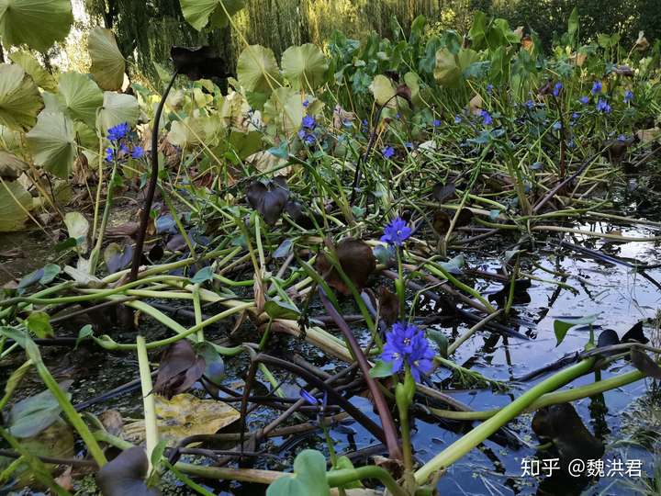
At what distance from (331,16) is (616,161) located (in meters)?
5.09

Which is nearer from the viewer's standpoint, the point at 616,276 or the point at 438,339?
the point at 438,339

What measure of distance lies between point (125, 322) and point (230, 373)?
9.7 inches

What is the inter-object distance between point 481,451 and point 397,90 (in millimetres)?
896

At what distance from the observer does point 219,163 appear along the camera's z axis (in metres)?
1.31

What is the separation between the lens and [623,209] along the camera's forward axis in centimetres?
148

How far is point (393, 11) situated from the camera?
6.74 metres

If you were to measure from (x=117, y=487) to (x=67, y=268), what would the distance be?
1.80 ft

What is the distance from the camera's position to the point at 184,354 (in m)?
0.55

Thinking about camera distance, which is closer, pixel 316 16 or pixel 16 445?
pixel 16 445

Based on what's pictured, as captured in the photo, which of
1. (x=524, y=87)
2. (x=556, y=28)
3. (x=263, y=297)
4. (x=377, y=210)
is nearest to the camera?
(x=263, y=297)

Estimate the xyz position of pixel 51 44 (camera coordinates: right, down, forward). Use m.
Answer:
(-0.55, -0.40, 1.16)

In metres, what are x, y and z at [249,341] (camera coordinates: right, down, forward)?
(-0.12, 0.14, 0.85)

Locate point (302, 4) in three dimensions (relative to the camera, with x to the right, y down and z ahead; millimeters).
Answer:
(-297, -2586, 6191)

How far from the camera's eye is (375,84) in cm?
156

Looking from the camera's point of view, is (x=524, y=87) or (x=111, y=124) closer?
(x=111, y=124)

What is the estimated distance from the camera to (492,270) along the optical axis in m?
1.10

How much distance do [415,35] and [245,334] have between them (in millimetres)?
2677

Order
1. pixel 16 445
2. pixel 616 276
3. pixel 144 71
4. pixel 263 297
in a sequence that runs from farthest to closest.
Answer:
pixel 144 71 → pixel 616 276 → pixel 263 297 → pixel 16 445

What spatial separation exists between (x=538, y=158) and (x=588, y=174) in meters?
0.26

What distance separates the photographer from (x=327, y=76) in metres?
2.18

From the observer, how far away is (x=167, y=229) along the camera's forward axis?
1086 mm

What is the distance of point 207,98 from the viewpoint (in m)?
2.98
